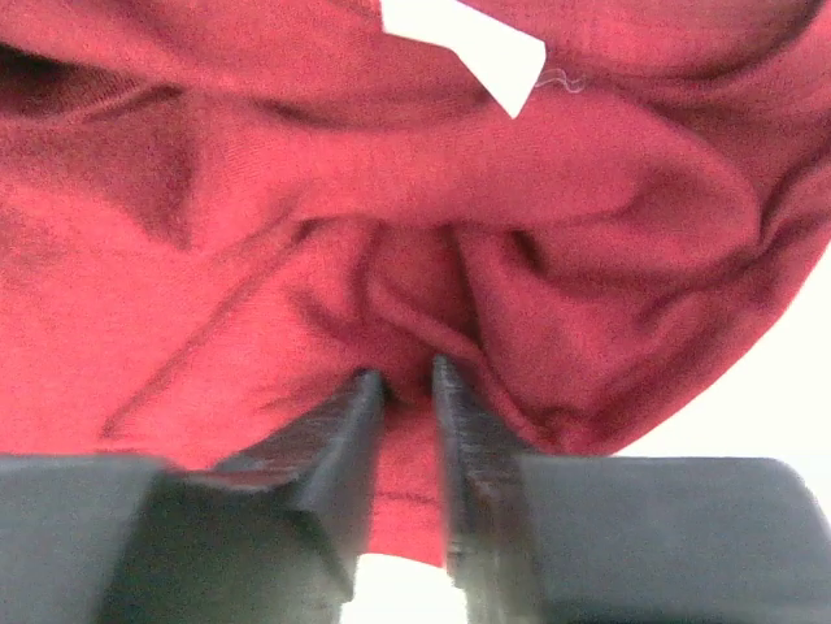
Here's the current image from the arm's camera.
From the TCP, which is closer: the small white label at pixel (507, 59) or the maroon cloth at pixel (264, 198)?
The maroon cloth.
